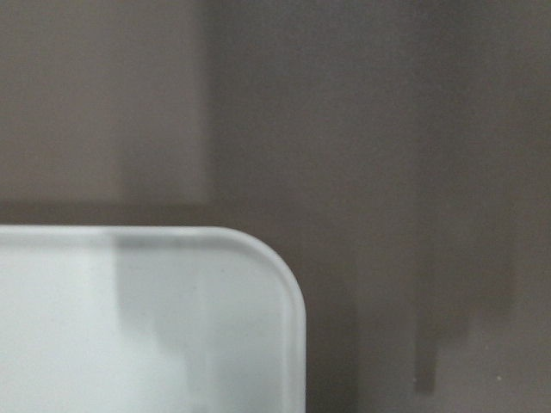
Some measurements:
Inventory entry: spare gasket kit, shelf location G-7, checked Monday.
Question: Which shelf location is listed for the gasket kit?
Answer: G-7

Question: Give me the range from the camera to the cream tray @ (129, 327). Answer in cm.
Answer: 17 centimeters.

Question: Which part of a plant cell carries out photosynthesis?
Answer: The chloroplast

Question: Between the surface at (391, 365) and the surface at (408, 177), how far is it (cm)?
Answer: 8 centimeters.

Question: How far does the surface at (295, 298) lie from the point of view of this shot (cm)?
Answer: 16 centimeters.

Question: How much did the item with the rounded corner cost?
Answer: Can't tell from the photo.

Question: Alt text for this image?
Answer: Rounded corner of a pale, rimmed object against a dark grey-brown surface.

Question: how far is the surface at (373, 181) from the cream tray @ (129, 327) in real life
Answer in cm.
Answer: 12 centimeters.

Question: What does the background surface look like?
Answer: It's a plain, smooth grey-brown surface with some shadows on it.

